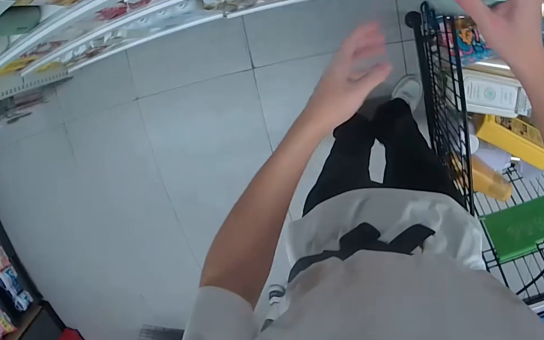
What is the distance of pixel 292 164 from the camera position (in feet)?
1.30

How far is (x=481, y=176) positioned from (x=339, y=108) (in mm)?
608

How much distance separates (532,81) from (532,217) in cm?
68.3

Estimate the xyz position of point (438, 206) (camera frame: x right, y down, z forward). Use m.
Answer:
(0.275, 0.065, 0.521)

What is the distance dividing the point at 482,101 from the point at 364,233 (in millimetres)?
391

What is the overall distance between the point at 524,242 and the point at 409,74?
0.80 m

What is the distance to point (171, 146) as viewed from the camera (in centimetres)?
161.3

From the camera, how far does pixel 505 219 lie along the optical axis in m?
0.76

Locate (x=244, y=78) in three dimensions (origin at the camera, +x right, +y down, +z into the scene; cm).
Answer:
(-12.5, -37.2, 138.9)

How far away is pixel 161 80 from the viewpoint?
1.47m

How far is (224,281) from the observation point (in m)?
0.40

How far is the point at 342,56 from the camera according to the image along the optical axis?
15.63 inches

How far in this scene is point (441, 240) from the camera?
18.14 inches

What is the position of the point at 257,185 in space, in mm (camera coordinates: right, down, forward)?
(-17, 18, 397)

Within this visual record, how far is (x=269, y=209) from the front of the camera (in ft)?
1.30

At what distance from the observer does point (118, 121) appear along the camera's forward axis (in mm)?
1627
